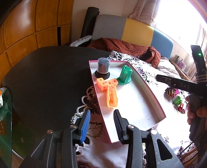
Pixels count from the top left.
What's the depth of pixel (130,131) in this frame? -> 71 mm.
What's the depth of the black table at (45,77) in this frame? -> 259 mm.
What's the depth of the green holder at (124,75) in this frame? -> 258 mm.
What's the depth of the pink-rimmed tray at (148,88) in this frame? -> 247 mm.
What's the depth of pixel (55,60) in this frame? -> 348 mm.
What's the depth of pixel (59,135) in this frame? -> 66 mm.
